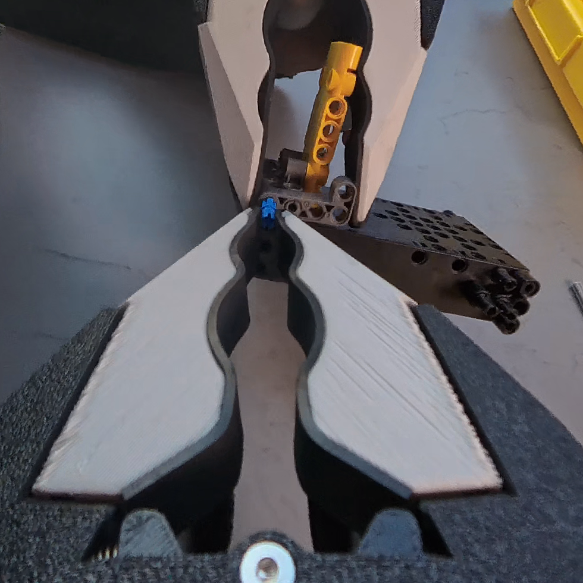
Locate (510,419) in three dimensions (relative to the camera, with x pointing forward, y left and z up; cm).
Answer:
(7.6, -3.3, -1.9)

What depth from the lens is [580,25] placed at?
1.008 feet

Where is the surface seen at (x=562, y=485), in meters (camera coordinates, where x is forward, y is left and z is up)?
(0.068, -0.036, -0.026)

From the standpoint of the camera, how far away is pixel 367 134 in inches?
6.23

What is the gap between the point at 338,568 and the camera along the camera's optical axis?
0.054 m

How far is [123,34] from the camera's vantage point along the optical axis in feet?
0.871

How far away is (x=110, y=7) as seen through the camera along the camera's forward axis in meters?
0.267

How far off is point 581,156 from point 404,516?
333 millimetres

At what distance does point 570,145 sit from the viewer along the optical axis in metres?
0.322

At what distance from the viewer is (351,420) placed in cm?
7.5

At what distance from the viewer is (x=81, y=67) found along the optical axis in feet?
0.862

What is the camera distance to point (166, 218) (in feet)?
0.734

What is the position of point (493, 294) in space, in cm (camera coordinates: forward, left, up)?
(17.4, -7.1, 0.0)
